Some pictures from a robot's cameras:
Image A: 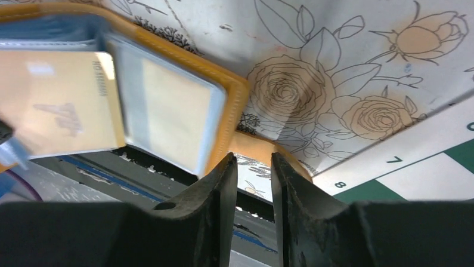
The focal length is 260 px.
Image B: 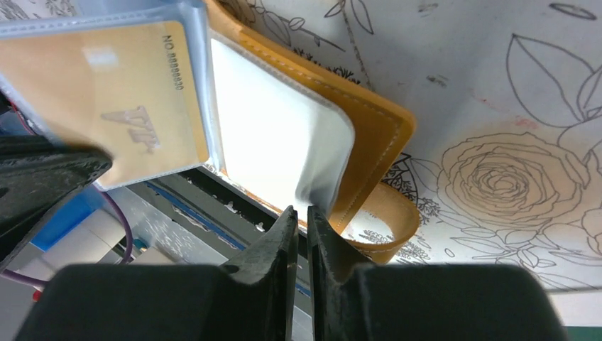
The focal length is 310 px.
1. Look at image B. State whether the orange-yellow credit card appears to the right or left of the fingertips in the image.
left
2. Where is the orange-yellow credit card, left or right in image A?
left
